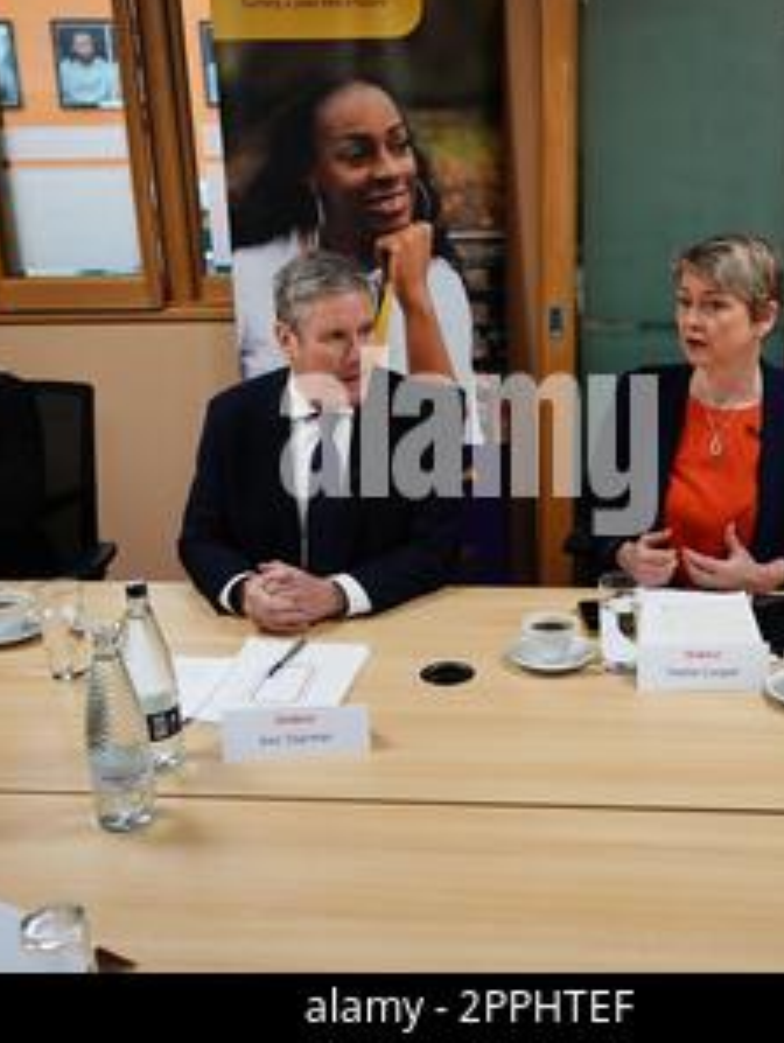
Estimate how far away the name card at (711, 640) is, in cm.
153.7
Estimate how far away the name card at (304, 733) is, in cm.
139.1
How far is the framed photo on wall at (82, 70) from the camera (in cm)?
335.9
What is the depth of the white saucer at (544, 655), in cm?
161.5
